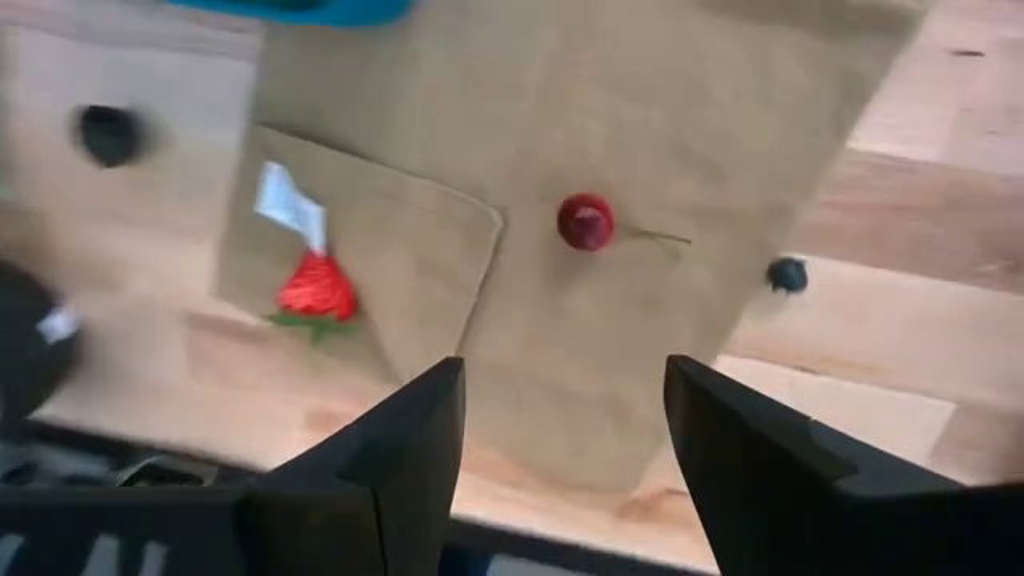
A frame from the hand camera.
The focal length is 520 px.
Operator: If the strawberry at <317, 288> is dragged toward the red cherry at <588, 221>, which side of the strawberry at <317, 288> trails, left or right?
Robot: left
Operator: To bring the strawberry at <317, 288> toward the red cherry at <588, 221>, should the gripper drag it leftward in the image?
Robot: no
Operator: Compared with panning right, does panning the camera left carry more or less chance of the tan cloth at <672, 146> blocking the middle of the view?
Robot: less
